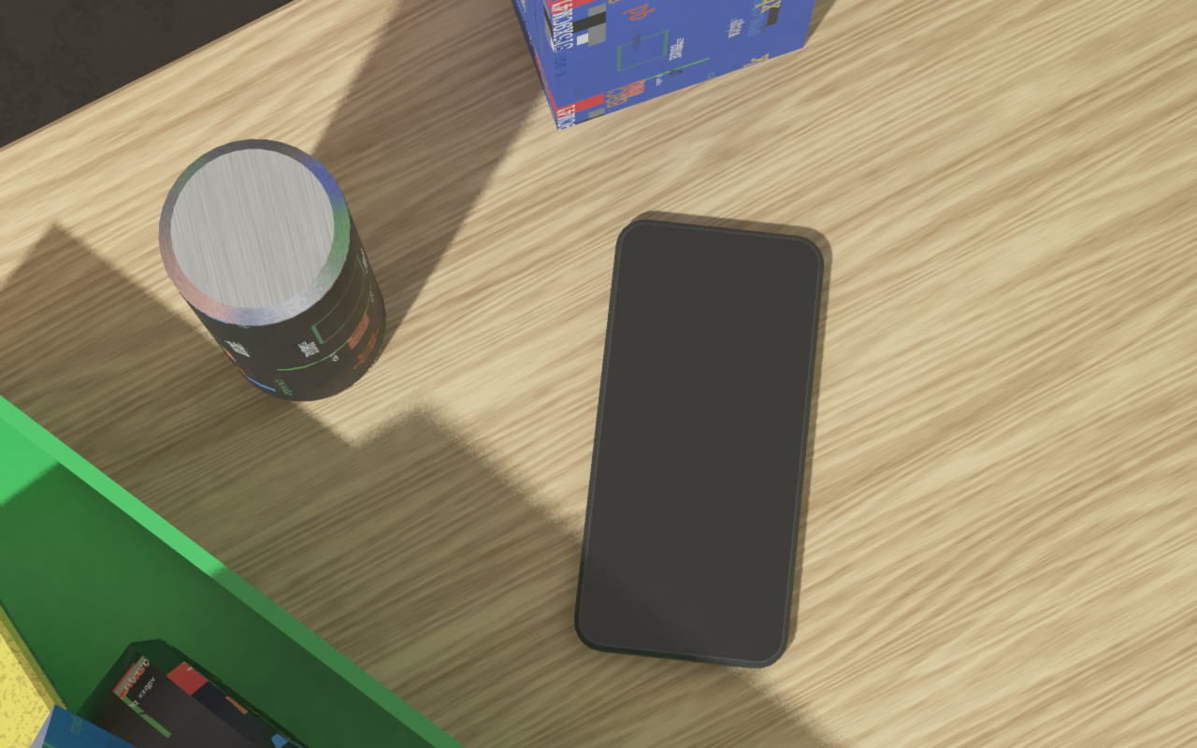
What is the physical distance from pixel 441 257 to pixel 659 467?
0.329 feet

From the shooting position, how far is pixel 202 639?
82.3cm

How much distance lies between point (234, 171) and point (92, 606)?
18.0cm

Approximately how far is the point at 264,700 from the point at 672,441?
0.153m

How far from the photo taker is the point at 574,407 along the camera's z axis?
0.839 metres

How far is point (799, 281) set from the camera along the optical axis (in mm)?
838

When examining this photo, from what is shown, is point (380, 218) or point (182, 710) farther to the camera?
point (380, 218)

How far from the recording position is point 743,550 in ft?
2.699

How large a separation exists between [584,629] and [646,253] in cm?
12.3

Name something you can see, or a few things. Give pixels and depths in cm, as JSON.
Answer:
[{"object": "can", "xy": [274, 268], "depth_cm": 71.0}]

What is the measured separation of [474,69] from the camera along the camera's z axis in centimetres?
85.9

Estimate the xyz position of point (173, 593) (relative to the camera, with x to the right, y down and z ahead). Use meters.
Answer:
(-0.135, 0.070, 0.825)

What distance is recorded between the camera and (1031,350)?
843 mm

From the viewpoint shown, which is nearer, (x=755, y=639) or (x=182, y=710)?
(x=182, y=710)

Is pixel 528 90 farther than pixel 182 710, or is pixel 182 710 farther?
pixel 528 90

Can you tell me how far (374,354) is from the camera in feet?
2.726

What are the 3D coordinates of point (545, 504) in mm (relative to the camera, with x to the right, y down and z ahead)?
(-17, 42, 833)

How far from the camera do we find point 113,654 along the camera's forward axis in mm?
822
